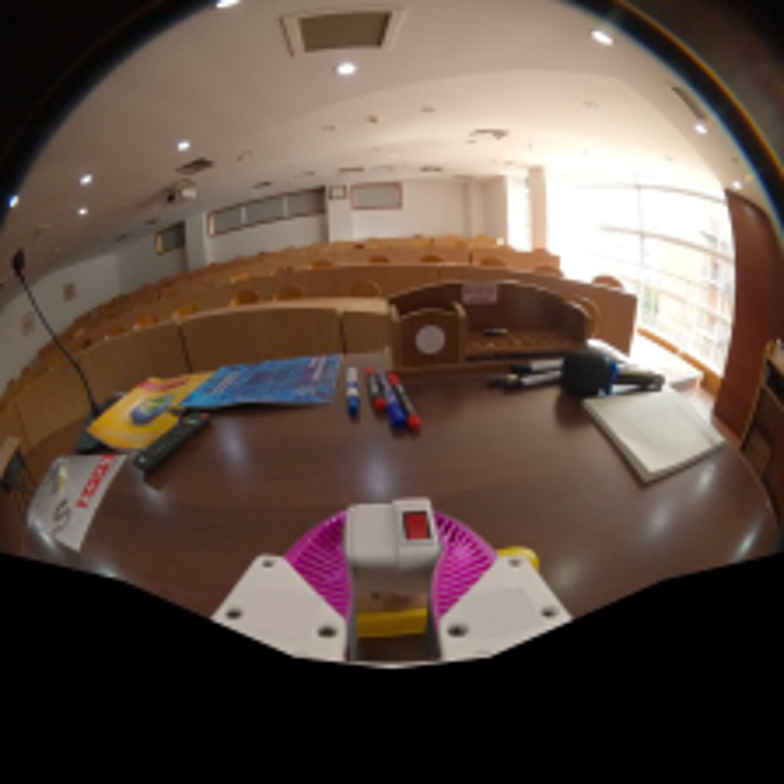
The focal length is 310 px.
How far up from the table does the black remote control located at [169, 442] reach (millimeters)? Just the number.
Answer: 24
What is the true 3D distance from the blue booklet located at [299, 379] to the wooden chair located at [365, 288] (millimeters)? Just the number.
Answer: 2088
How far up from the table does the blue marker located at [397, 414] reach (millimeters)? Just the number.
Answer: 17
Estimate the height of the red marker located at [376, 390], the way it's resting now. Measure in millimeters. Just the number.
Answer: 16
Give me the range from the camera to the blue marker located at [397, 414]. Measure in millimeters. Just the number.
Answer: 393
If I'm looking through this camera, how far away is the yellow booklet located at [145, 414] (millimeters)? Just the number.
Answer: 426
